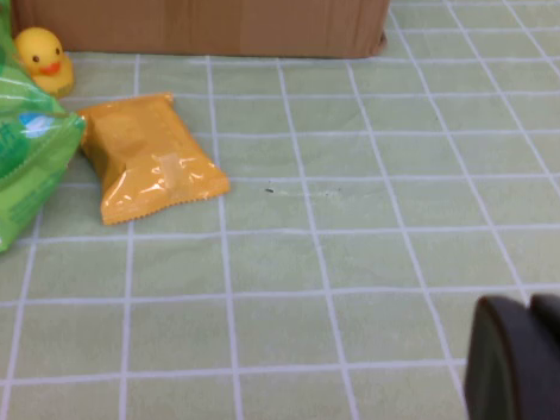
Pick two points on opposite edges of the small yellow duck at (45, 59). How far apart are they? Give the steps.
True size ≈ 4.5 cm
Opposite edges: (27, 29), (65, 94)
Apparent size = sqrt((65 - 27)^2 + (94 - 29)^2) = 75 px
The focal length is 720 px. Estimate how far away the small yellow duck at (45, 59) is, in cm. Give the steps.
Depth = focal length * true size / apparent size = 720 * 4.5 / 75 = 43.2 cm
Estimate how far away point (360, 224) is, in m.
0.387
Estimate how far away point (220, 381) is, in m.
0.313
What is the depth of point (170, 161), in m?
0.382
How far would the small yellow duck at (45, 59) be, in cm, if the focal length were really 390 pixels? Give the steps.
Depth = focal length * true size / apparent size = 390 * 4.5 / 75 = 23.4 cm
